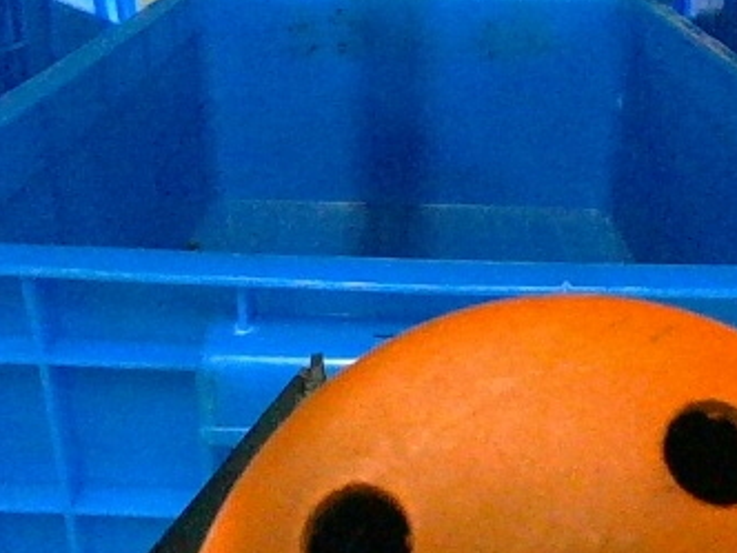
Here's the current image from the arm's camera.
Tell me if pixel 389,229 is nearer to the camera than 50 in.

yes

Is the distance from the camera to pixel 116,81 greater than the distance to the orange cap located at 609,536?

yes

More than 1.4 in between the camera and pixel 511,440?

yes

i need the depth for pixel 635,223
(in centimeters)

56.7

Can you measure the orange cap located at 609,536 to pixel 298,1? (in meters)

0.565

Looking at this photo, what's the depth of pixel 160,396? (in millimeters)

239

